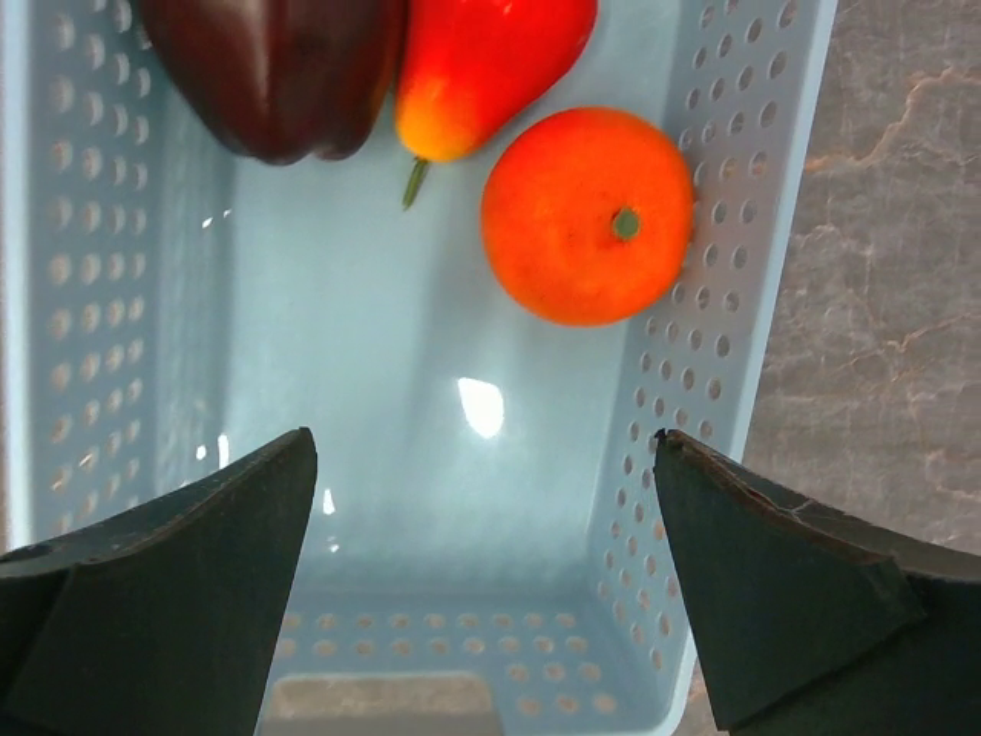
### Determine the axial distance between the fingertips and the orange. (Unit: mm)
83

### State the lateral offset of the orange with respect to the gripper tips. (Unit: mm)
right: 34

